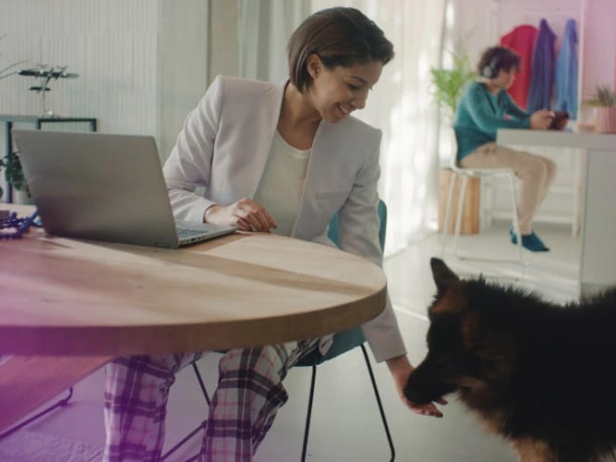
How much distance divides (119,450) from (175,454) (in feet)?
2.53

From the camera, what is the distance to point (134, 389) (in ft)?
4.96

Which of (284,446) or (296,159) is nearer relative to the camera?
(296,159)

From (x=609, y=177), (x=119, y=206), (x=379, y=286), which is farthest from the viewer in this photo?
(x=609, y=177)

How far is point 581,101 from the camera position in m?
6.71

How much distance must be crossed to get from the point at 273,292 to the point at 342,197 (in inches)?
33.0

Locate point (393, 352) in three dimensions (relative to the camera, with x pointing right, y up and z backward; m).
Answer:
(0.18, -0.25, -1.63)

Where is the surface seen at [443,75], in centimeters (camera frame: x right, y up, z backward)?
(110, 126, -642)

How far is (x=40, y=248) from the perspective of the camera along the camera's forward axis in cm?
135

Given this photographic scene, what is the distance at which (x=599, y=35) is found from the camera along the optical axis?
6.81m

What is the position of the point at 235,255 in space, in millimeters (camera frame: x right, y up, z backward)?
(-122, -41, -1343)

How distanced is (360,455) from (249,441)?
1.00 meters

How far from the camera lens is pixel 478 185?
6690mm

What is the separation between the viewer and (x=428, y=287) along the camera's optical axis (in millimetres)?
4579

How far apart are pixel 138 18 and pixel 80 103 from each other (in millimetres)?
579

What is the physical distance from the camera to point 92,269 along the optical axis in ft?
3.88

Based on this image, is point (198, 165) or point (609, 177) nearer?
point (198, 165)

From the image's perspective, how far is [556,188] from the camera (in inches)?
275

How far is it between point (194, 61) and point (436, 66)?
3.82 meters

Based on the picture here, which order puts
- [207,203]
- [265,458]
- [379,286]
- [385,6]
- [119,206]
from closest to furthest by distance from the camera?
[379,286], [119,206], [207,203], [265,458], [385,6]

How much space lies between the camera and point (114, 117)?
4.00 m

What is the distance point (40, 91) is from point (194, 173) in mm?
2489

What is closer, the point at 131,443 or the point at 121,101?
the point at 131,443
